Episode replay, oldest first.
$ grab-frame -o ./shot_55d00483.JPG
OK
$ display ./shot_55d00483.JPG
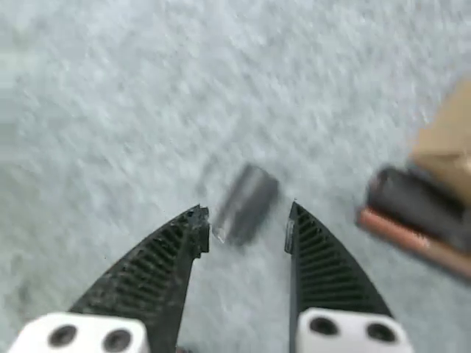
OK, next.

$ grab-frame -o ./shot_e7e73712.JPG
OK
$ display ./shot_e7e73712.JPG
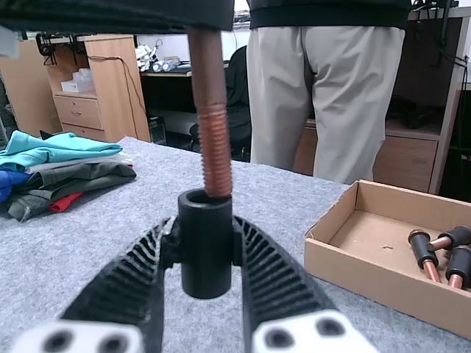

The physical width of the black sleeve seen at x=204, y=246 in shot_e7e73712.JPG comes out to 0.020 m.
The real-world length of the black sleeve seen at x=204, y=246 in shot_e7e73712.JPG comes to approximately 0.039 m.
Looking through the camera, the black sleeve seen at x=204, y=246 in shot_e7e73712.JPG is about 0.115 m away.
